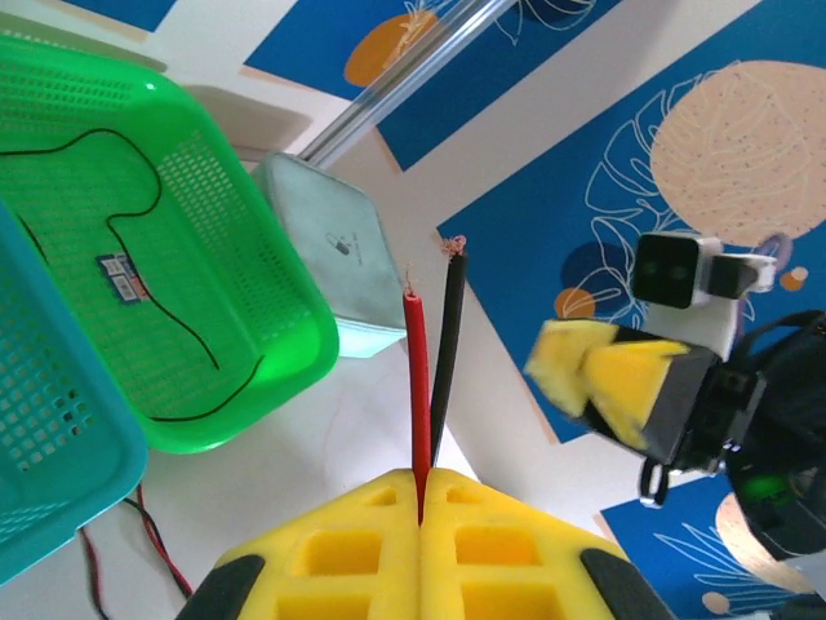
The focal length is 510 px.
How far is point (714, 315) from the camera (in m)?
0.280
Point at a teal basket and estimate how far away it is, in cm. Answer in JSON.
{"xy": [72, 444], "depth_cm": 33.2}
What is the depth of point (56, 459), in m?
0.337
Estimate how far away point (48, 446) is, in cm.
33.8
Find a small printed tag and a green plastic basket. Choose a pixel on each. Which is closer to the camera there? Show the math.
Small printed tag: at (116, 265), depth: about 49.1 cm
Green plastic basket: at (178, 271), depth: about 54.8 cm
Comparison: 49.1 < 54.8
Closer to the camera: small printed tag
